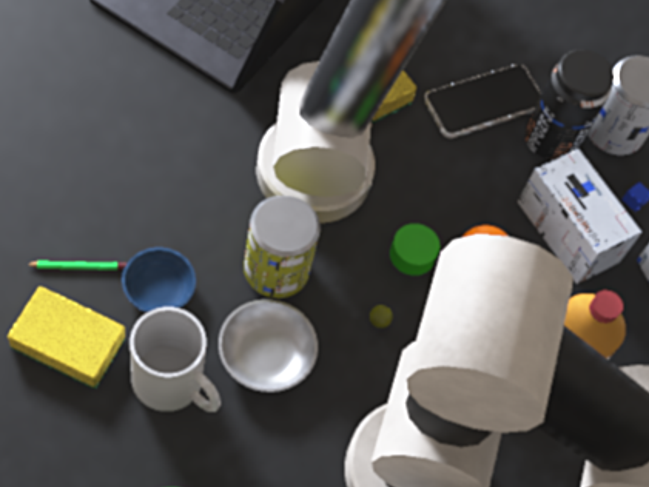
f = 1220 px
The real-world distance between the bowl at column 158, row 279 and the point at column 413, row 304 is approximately 0.3 m.
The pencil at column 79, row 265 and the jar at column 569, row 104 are 0.6 m apart.
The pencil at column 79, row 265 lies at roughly 1.4 m from the camera.
